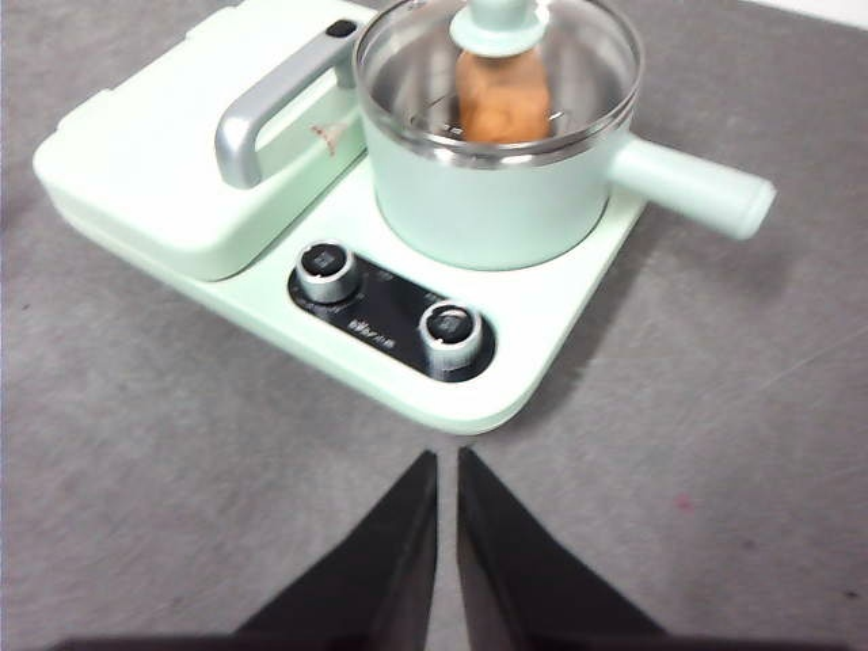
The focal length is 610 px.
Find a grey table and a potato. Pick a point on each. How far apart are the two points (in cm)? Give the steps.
Grey table: pixel (164, 475), depth ≈ 36.1 cm
Potato: pixel (502, 99), depth ≈ 33.4 cm
Offset in the image plane ≈ 28.8 cm
Depth offset = 36.1 - 33.4 = 2.7 cm
Straight-line distance = √(offset in the image plane² + depth offset²) = √(28.8² + 2.7²) = 28.9 cm
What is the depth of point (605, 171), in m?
0.336
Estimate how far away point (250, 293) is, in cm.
36.3
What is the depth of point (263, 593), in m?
0.323
